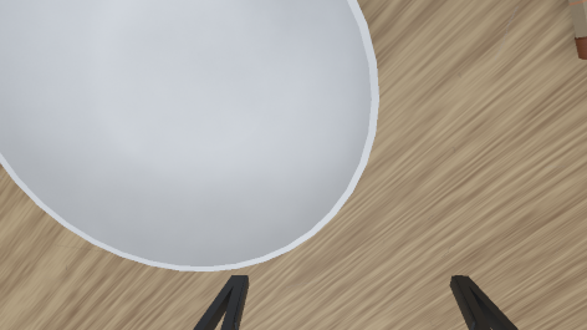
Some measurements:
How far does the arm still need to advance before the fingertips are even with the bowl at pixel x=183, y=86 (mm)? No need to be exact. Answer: roughly 88mm
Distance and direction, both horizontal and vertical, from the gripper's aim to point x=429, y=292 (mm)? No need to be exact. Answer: 62mm to the right, 94mm down
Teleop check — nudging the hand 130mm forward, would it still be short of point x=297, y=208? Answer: nope
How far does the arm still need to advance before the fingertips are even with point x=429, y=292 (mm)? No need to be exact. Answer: roughly 86mm
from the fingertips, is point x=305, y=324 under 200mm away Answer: yep
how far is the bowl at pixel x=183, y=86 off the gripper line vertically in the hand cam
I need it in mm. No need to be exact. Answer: 41mm up
